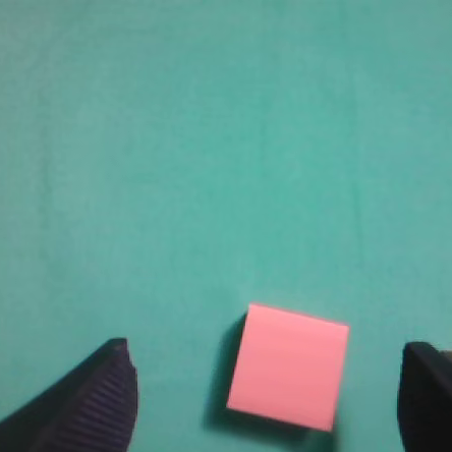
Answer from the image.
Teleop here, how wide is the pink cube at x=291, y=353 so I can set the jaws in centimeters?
Around 2.9 cm, I'd say.

